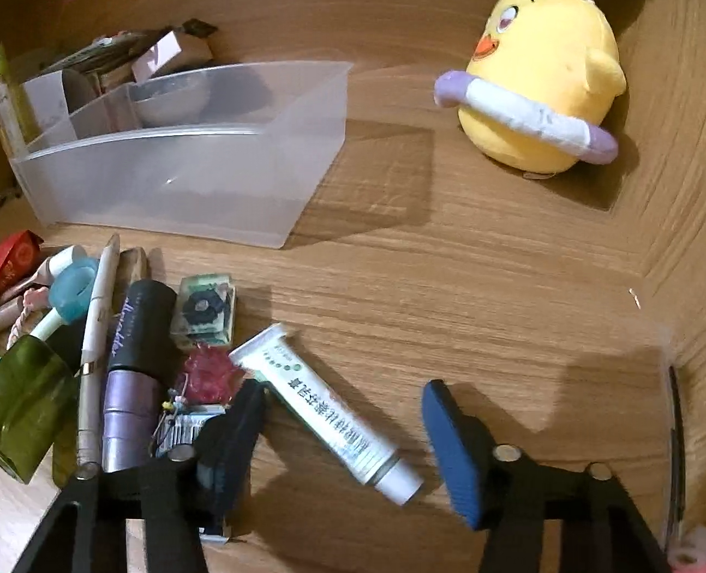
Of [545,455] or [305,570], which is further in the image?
[545,455]

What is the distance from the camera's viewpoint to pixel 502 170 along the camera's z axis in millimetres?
258

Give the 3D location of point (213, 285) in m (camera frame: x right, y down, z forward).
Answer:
(-0.063, -0.001, 0.145)

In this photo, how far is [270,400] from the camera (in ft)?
0.404

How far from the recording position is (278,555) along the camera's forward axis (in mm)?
83

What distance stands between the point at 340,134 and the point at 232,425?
0.243 meters

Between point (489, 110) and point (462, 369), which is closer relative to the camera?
point (462, 369)

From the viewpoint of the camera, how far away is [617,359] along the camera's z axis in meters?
0.135

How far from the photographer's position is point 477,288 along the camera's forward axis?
0.545ft

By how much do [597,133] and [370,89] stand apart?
26.0 centimetres

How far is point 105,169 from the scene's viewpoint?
15.6 centimetres

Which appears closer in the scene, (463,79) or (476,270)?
(476,270)

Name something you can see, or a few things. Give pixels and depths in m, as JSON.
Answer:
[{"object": "yellow chick plush", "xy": [544, 79], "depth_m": 0.171}, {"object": "white tube", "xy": [325, 411], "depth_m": 0.112}]

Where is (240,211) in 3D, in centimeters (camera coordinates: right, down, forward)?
(-5.8, -3.9, 16.6)

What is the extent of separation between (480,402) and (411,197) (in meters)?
0.145

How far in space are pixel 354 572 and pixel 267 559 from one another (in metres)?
0.029

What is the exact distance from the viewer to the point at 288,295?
0.160 metres

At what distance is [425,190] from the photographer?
0.749 feet
